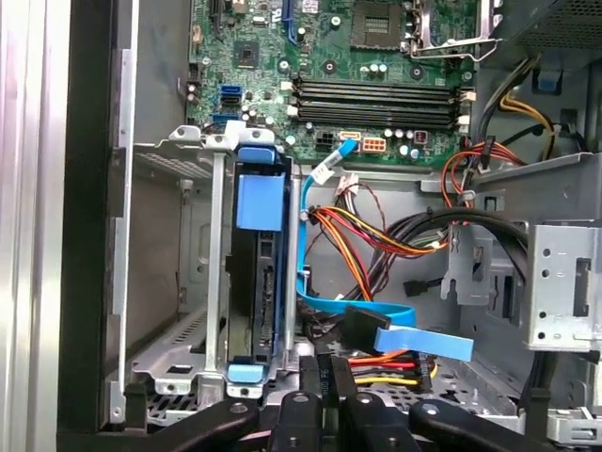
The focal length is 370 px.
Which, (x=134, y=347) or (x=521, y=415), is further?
(x=134, y=347)

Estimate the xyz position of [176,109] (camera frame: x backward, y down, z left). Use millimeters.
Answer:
(-300, -98, 101)

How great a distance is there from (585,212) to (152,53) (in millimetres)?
279

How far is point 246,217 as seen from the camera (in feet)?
0.59

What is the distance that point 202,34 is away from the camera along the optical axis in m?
0.32

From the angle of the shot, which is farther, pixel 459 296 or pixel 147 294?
pixel 459 296

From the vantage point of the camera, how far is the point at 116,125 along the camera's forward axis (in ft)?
0.55

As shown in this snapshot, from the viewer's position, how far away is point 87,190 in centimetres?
16.4

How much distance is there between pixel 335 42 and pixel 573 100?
8.71 inches

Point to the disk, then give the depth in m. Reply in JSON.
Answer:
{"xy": [261, 282], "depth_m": 0.187}

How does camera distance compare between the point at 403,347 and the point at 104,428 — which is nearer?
the point at 403,347

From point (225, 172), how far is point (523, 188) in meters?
0.19

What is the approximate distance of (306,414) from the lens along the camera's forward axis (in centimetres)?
9.9

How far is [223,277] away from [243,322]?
0.081 ft

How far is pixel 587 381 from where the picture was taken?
186 millimetres

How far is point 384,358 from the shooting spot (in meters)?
0.17

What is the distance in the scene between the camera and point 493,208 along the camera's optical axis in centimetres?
28.3

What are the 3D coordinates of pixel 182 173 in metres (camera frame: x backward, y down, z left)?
(-0.296, -0.046, 0.094)
